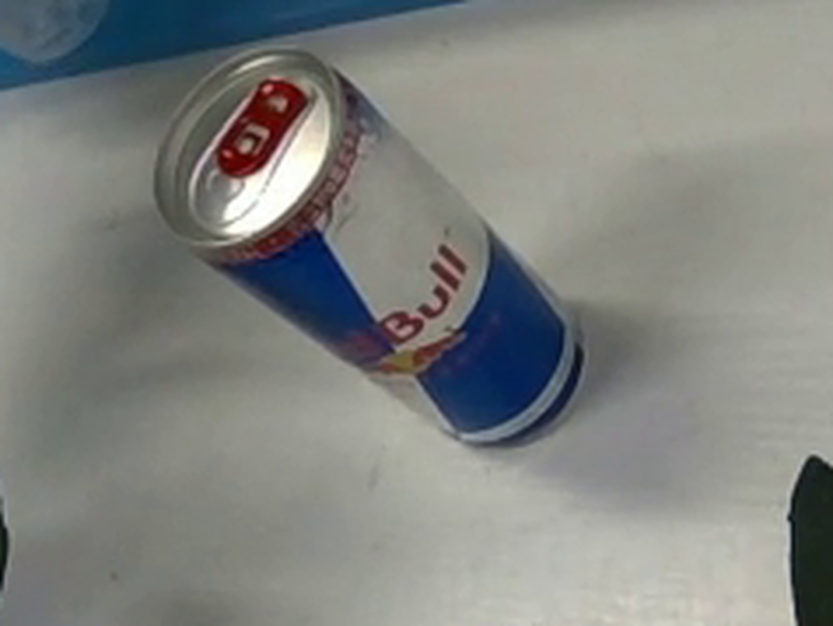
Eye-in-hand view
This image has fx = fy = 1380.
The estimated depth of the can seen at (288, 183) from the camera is 29.9 centimeters.
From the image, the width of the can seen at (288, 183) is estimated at 4.9 centimeters.
